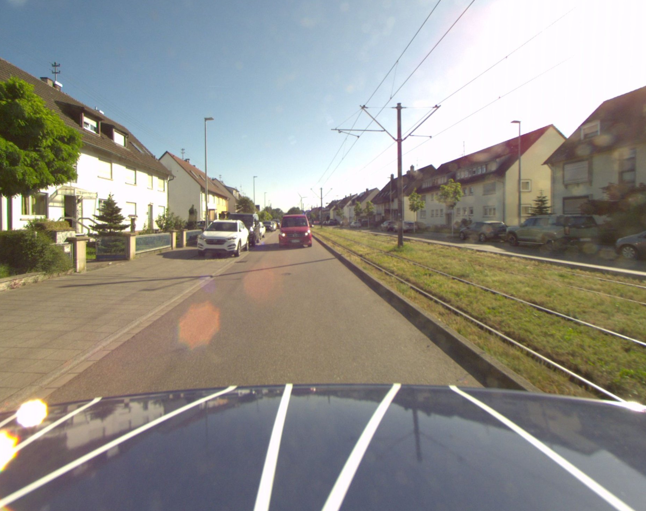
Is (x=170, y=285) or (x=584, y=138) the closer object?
(x=170, y=285)

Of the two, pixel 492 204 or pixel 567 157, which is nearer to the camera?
pixel 567 157

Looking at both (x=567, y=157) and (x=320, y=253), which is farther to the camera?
(x=567, y=157)

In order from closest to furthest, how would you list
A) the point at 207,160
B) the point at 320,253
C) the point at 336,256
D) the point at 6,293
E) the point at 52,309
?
the point at 52,309 < the point at 6,293 < the point at 336,256 < the point at 320,253 < the point at 207,160

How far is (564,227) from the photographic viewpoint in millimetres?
16726

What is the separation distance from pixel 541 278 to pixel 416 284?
3577mm

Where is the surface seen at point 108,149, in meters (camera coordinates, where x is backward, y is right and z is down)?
(-18.37, -13.75, -6.71)

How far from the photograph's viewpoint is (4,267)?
22.5ft

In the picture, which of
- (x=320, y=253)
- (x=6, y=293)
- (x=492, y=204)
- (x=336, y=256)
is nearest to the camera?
(x=6, y=293)

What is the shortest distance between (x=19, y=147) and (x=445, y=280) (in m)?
10.9

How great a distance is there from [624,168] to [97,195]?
34448mm

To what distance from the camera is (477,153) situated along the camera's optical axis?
48.1 metres

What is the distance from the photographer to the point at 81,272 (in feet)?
28.2

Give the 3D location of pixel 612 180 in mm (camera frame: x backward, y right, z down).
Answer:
(-24813, 20381, -5509)

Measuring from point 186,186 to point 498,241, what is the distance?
35.5 metres

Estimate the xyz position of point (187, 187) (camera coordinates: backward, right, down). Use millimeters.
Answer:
(-40167, -18279, -9043)

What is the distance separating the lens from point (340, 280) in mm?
8699

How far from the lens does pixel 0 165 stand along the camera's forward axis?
5.37m

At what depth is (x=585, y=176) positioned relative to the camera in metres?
26.6

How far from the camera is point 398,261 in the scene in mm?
12264

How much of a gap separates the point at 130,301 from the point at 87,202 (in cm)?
1488

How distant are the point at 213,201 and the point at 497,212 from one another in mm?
37539

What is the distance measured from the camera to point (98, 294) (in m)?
6.88
